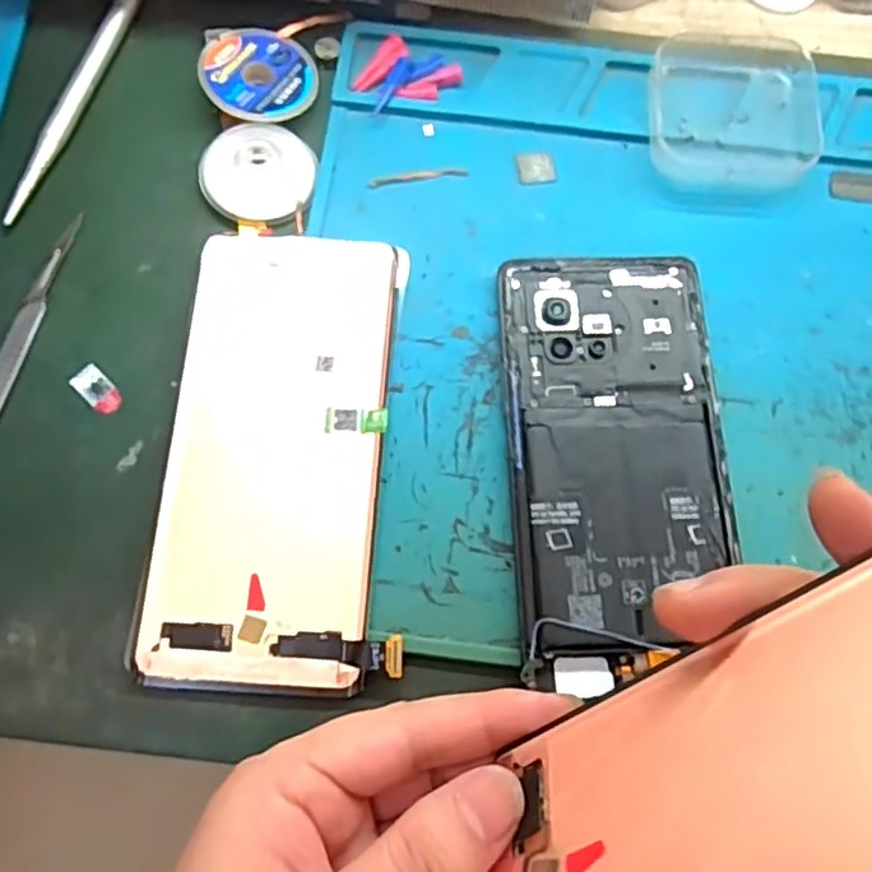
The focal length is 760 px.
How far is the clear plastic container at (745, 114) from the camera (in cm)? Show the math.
Opposite edges: (648, 114), (820, 114)
Actual size across the view ≈ 6.8 cm
Size in the image = 820 − 648 = 172 px
Distance = focal length × actual size / size in the image = 760 × 6.8 / 172 = 30.0 cm
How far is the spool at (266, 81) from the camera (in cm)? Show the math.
Opposite edges: (197, 75), (319, 75)
Actual size across the view ≈ 4.8 cm
Size in the image = 319 − 197 = 122 px
Distance = focal length × actual size / size in the image = 760 × 4.8 / 122 = 29.9 cm
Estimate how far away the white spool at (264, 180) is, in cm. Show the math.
Opposite edges: (198, 174), (316, 174)
Actual size across the view ≈ 4.6 cm
Size in the image = 316 − 198 = 118 px
Distance = focal length × actual size / size in the image = 760 × 4.6 / 118 = 29.6 cm
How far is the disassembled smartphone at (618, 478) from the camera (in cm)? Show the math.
Opposite edges: (576, 257), (604, 694)
Actual size across the view ≈ 15.1 cm
Size in the image = √((604 − 576)² + (694 − 257)²) = 438 px
Distance = focal length × actual size / size in the image = 760 × 15.1 / 438 = 26.2 cm
